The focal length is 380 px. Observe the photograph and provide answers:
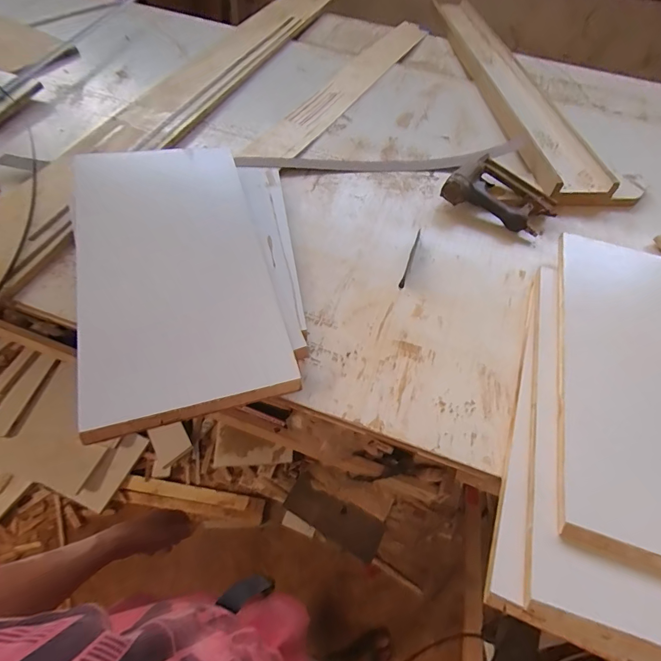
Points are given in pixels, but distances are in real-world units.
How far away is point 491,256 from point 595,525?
51.9 centimetres

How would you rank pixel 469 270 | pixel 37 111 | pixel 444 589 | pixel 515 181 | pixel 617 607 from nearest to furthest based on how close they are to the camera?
pixel 617 607, pixel 469 270, pixel 515 181, pixel 37 111, pixel 444 589

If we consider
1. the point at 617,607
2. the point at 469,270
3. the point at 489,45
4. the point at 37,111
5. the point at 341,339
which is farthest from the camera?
the point at 489,45

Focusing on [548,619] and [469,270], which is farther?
[469,270]

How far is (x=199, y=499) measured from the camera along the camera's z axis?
3.998 feet

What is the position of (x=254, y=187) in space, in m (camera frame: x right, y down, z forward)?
(-0.157, -0.299, 0.793)

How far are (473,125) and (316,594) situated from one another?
141.3cm

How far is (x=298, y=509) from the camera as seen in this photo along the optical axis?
47.65 inches

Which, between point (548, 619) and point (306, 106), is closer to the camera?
point (548, 619)

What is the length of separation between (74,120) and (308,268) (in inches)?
30.20

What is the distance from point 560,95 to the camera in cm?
120.8

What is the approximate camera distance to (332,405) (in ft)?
2.006

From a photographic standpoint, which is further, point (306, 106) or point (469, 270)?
point (306, 106)

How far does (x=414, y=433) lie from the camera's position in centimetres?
58.9

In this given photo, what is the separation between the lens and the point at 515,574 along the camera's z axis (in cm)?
46.8

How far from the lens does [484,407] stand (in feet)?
2.005

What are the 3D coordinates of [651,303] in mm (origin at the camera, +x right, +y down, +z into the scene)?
(590, -49, 674)

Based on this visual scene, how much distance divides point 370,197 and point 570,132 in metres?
0.594

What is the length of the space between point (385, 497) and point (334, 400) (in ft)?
2.471

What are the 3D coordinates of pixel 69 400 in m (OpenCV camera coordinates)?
(-0.807, 0.216, 1.203)

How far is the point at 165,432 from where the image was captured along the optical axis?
4.149ft

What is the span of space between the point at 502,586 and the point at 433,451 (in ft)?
0.595

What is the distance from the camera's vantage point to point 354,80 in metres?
1.124
